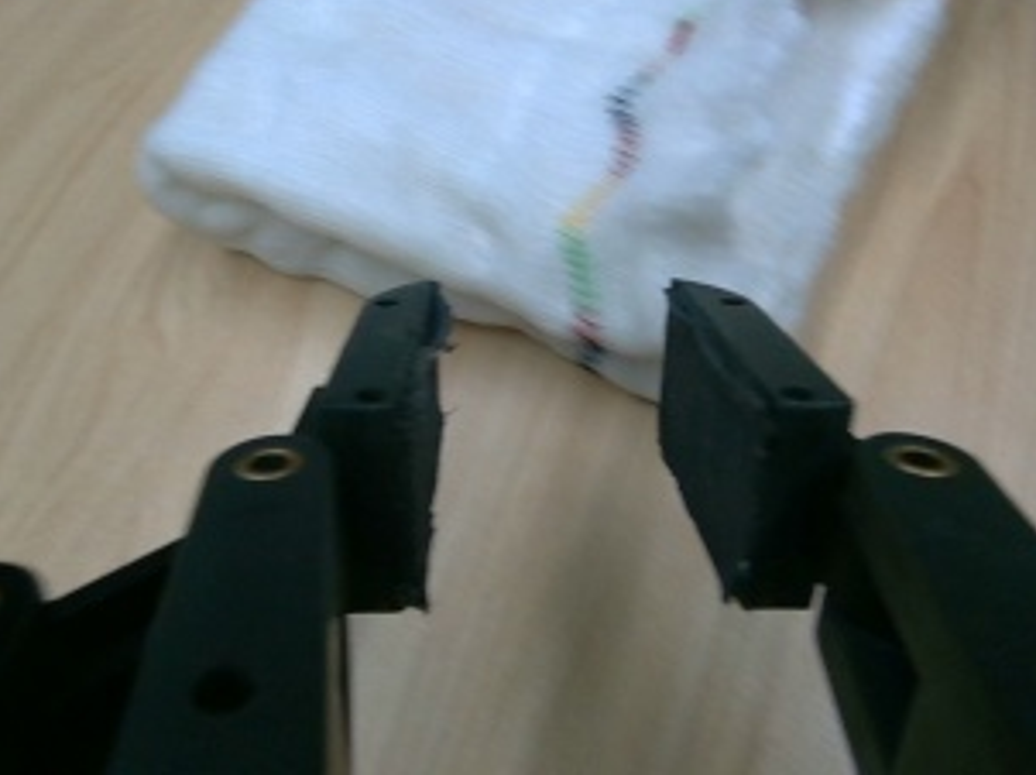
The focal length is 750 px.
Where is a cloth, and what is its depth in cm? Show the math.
Location: (550, 132)
Opposite edges: (142, 174), (859, 174)
Span in the image = 859 - 142 = 717 px
True span ≈ 14.8 cm
Distance from the camera = focal length * true span / span in the image = 750 * 14.8 / 717 = 15.5 cm
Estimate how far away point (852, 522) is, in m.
0.072
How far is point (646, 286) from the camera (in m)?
0.133
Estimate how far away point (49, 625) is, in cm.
6.3
